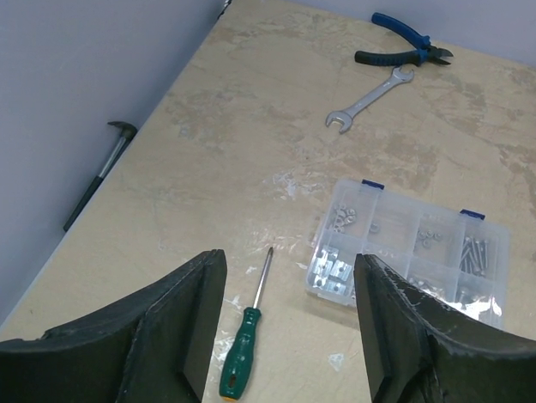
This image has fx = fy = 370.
Along the image's horizontal, which way should someone push the wrench near [342, 115] to move it toward the green-handled screwdriver near [238, 359], left or right? Answer: left
To bring the camera into contact with one of the green-handled screwdriver near [238, 359] or the wrench near [342, 115], which needs more travel? Answer: the wrench
If a background remover erased everything farther away than the nearer of the green-handled screwdriver near [238, 359] and the wrench near [342, 115], would the green-handled screwdriver near [238, 359] survive? Answer: yes
A lid slides in horizontally and hides the wrench near [342, 115] only after hiding the green-handled screwdriver near [238, 359]. From which side of the image does it enter: left or right? Answer: left
